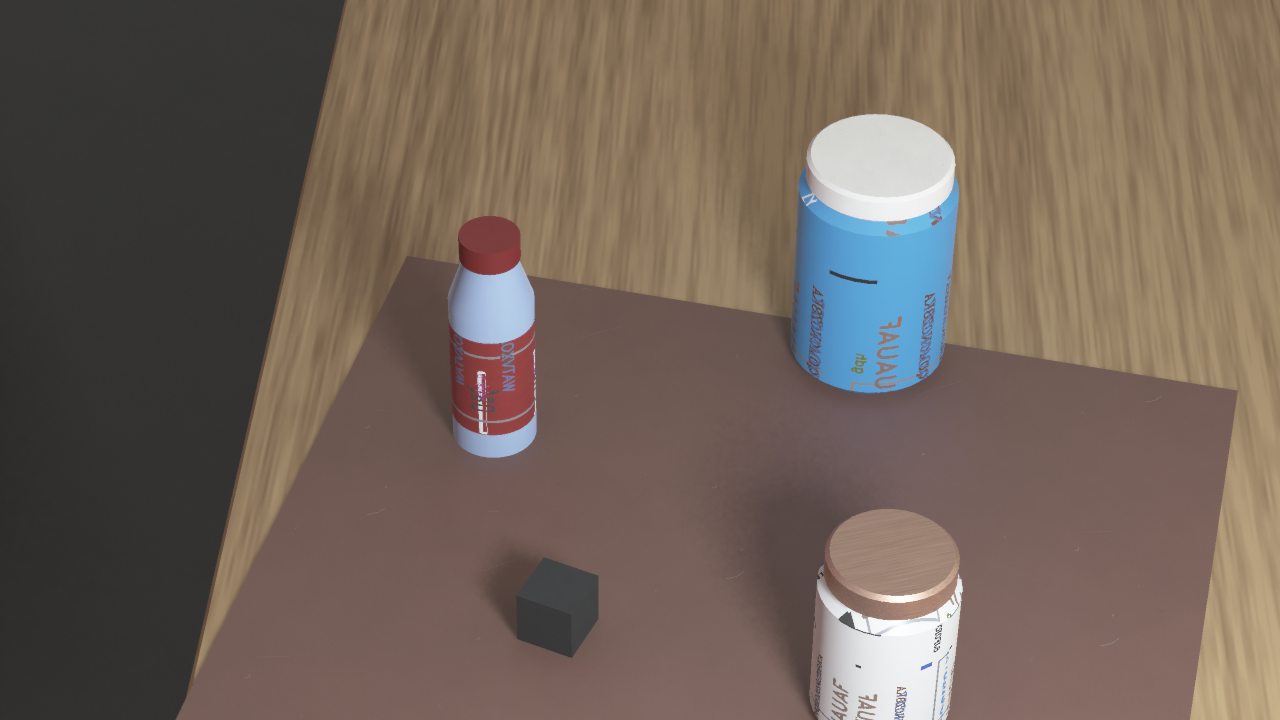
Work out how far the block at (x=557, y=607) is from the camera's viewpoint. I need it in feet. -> 4.6 ft.
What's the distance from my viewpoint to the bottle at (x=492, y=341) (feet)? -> 4.8 ft.
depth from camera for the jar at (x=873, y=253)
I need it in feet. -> 4.9 ft.
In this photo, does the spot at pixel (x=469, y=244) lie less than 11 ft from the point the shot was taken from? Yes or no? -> Yes.
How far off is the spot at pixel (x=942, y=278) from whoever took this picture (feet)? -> 5.0 ft.
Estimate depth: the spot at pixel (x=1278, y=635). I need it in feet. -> 4.7 ft.
